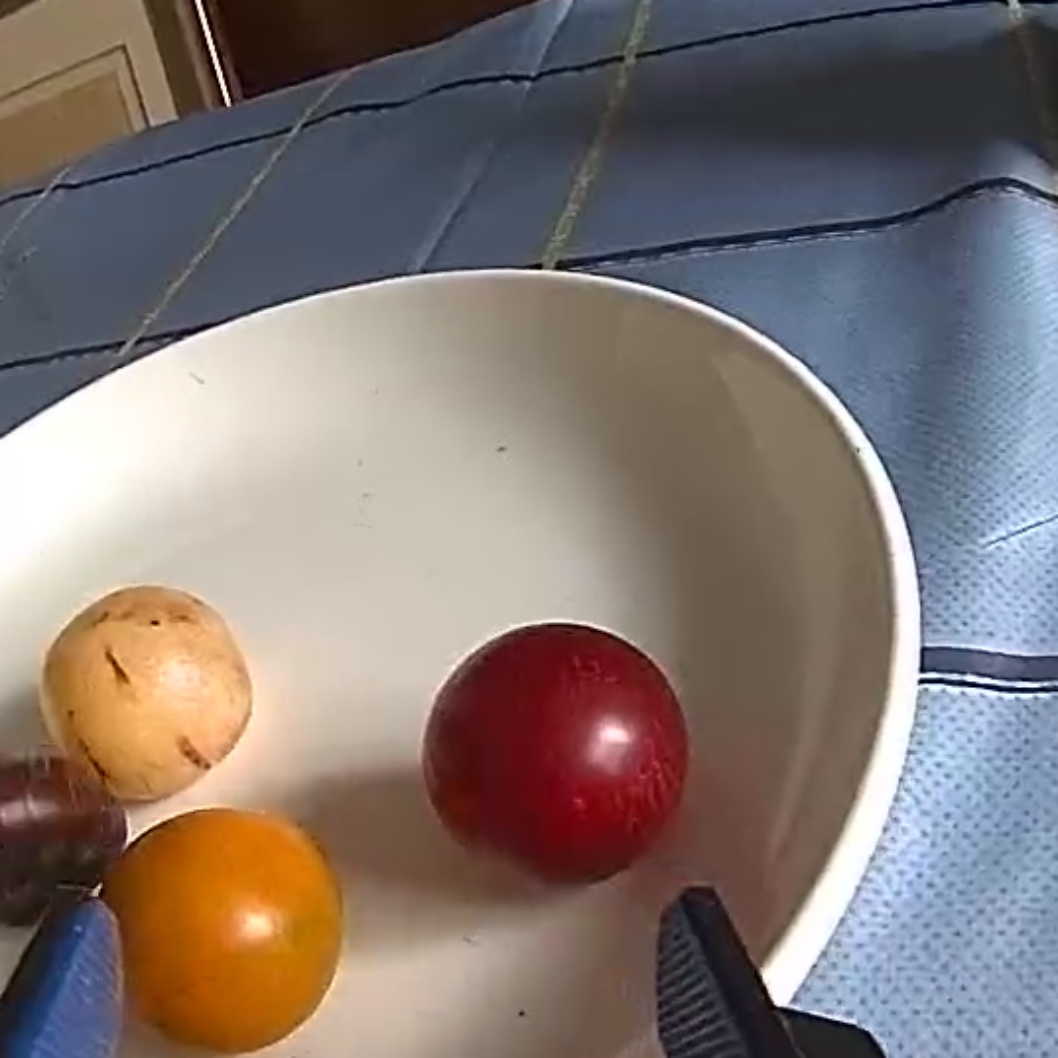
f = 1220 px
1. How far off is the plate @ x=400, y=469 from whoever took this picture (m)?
Approximately 0.284 m.
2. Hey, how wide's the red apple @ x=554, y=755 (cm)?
Approximately 3.9 cm.
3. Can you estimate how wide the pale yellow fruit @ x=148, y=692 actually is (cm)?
Approximately 3.9 cm.
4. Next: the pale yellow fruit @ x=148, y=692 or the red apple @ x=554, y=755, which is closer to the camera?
The red apple.
